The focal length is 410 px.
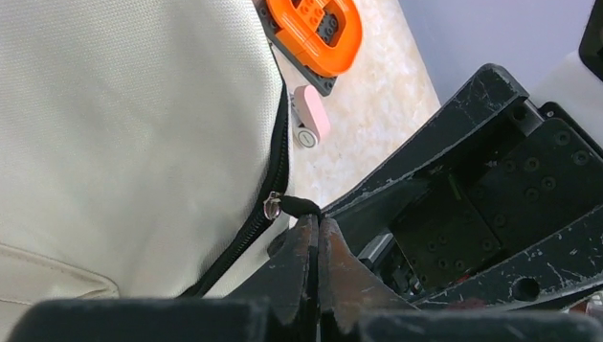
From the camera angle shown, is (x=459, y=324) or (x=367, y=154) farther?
(x=367, y=154)

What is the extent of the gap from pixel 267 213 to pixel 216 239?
29 mm

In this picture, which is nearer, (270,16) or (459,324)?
(459,324)

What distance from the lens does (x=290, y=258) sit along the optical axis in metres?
0.102

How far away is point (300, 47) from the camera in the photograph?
45.3 cm

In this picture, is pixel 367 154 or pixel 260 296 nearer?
pixel 260 296

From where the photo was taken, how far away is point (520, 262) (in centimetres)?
13.9

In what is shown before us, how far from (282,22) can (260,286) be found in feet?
1.295

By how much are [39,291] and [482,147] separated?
225mm

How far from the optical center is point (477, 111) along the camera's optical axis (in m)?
0.165

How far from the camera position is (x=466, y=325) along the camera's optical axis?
0.032 meters

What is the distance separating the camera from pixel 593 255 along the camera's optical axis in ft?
0.424

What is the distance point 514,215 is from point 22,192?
8.18 inches

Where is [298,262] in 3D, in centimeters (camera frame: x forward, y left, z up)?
(9.8, 0.1, -2.2)

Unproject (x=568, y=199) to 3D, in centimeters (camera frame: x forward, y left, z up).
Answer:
(15.2, -10.1, -1.1)

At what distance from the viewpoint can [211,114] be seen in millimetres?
156

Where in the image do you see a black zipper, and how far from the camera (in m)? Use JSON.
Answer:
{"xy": [274, 166], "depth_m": 0.157}

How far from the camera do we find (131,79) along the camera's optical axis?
0.151 metres
